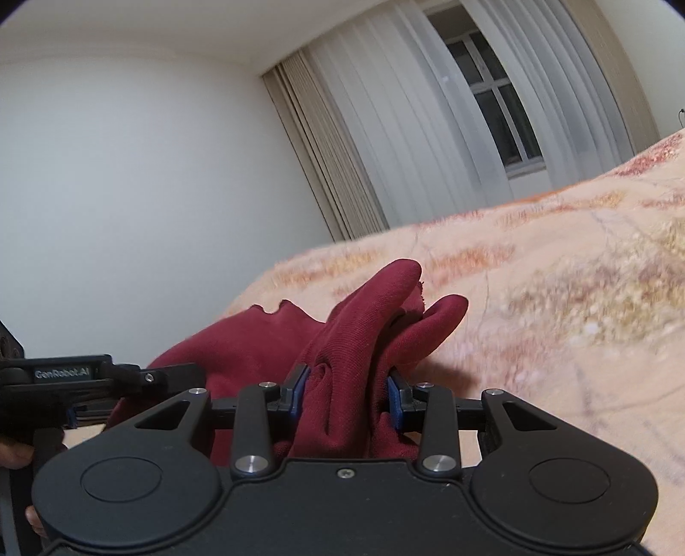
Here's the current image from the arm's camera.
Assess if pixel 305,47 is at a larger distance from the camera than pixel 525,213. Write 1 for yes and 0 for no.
1

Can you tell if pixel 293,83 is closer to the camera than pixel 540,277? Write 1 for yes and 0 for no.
0

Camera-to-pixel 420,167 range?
It's 251cm away.

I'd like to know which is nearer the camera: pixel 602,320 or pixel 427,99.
Pixel 602,320, I think.

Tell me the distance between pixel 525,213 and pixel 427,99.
roughly 227cm

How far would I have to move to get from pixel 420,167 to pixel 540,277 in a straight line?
I'd say 247cm.

